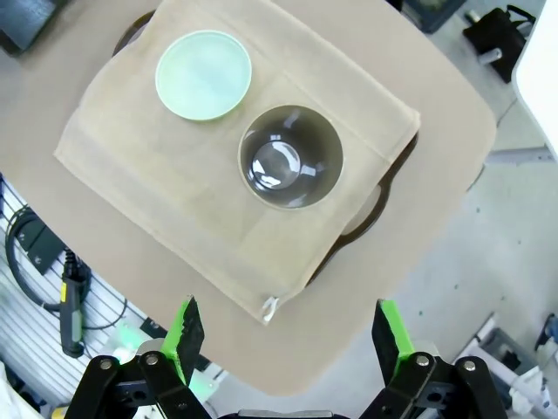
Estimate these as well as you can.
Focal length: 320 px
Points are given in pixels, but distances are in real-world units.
How long would a straight line from the spot at pixel (284, 44) to the spot at pixel (391, 320) be? A rough figure will do. around 15 in
Distance of the spot at pixel (284, 44) from the lens? A rough figure will do. around 15 in
how far away is the spot at pixel (400, 240) from the spot at pixel (353, 240)
A rough figure will do. around 4 in
Work out how far the spot at pixel (79, 304) is from the spot at pixel (362, 188). A rough figure will do. around 22 in
How much distance separates the camera from the spot at pixel (529, 331)? A rough figure will do. around 61 in
What's the camera's distance to the spot at pixel (79, 304)? A rough figure will do. around 20 in
Work out which of the spot at pixel (353, 240) and the spot at pixel (391, 320) is closer to the camera. the spot at pixel (391, 320)
